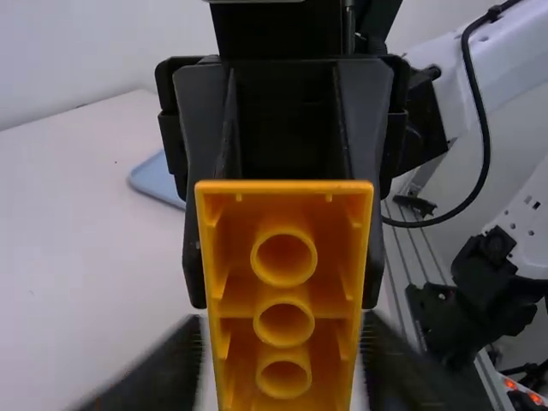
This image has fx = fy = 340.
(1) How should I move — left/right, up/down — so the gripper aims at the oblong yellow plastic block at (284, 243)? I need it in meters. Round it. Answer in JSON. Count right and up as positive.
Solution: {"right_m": 0.00, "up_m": 0.03}
